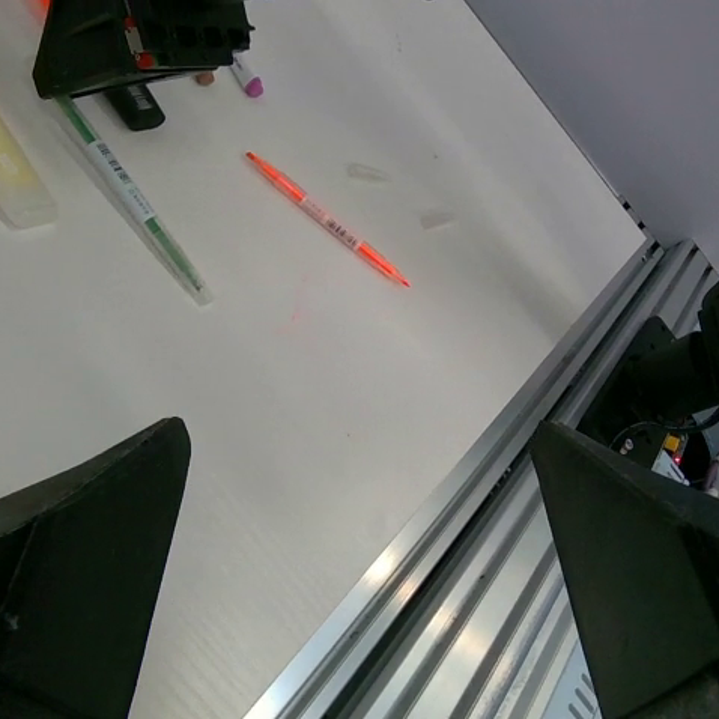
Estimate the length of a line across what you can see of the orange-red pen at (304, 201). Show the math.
Real size ≈ 13.8 cm
Edges: (246, 153), (407, 287)
Size in pixels = √((407 − 246)² + (287 − 153)²) = 209 px
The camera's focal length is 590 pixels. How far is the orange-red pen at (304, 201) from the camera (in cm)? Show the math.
Depth = focal length × real size ÷ size in pixels = 590 × 13.8 ÷ 209 = 39.0 cm
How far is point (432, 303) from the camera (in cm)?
42.0
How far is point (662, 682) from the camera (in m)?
0.087
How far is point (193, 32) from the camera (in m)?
0.265
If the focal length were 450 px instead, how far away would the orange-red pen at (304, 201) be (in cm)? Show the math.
Depth = focal length × real size ÷ size in pixels = 450 × 13.8 ÷ 209 = 29.7 cm
